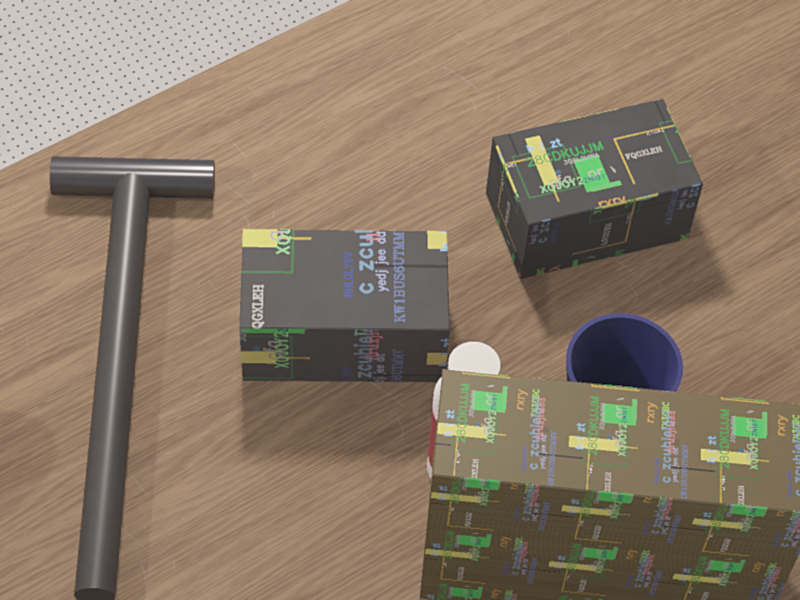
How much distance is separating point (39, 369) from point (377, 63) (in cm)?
34.0

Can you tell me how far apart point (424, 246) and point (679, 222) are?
0.612ft

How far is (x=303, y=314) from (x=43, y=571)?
0.224 m

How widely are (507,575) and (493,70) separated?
421 mm

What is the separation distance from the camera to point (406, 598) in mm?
1223

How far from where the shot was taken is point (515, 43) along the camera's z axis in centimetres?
146.1

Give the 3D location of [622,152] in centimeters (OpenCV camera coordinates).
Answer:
(14.8, -9.8, 132.9)

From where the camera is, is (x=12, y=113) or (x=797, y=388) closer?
(x=797, y=388)

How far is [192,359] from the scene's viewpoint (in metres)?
1.309

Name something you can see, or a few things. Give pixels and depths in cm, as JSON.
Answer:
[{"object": "hammer", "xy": [118, 337], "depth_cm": 128.6}]

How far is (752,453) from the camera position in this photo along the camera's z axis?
109.9 centimetres

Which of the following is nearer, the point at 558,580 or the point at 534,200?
the point at 558,580

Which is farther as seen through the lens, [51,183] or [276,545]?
[51,183]

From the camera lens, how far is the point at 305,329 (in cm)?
124.7

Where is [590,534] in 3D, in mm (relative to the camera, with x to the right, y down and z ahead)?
(107, 132, 1128)

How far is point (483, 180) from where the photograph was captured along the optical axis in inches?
54.88

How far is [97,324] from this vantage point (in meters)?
1.320

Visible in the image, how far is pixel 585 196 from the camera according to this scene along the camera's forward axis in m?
1.308
